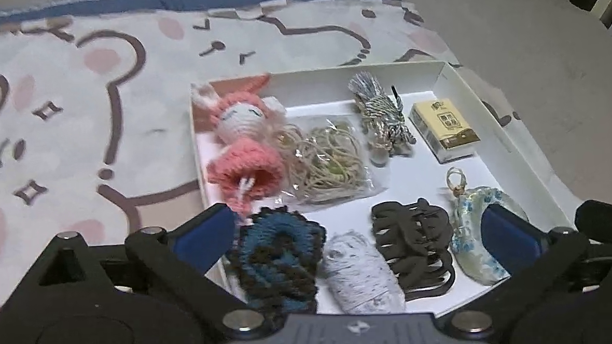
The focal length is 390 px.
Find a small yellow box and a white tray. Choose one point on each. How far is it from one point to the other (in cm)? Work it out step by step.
Small yellow box: pixel (440, 124), depth ≈ 42.6 cm
White tray: pixel (319, 91), depth ≈ 42.5 cm
Difference in the image plane ≈ 13.9 cm
Depth difference = 42.6 − 42.5 = 0.1 cm
Straight-line distance = √(difference in the image plane² + depth difference²) = √(13.9² + 0.1²) = 13.9 cm
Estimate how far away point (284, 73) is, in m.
0.391
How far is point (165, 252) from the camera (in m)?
0.082
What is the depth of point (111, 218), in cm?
26.9
